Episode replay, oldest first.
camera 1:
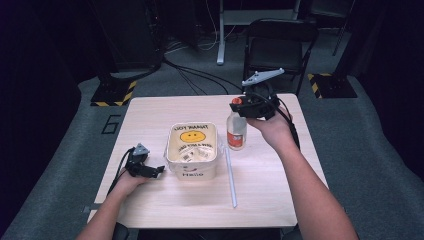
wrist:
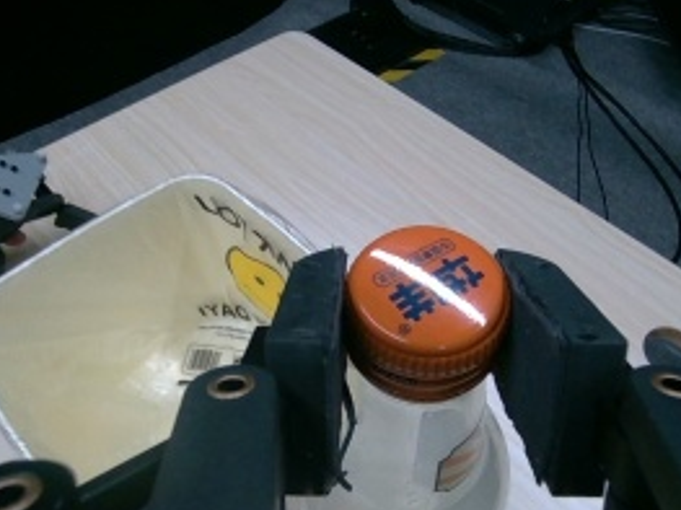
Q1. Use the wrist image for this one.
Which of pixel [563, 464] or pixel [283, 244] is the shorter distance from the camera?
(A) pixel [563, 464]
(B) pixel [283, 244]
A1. (A) pixel [563, 464]

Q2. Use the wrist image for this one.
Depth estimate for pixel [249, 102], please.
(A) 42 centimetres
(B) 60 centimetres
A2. (B) 60 centimetres

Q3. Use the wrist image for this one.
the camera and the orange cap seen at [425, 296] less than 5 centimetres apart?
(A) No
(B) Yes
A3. (A) No

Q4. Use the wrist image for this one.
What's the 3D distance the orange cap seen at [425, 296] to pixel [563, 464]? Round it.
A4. 3 centimetres.

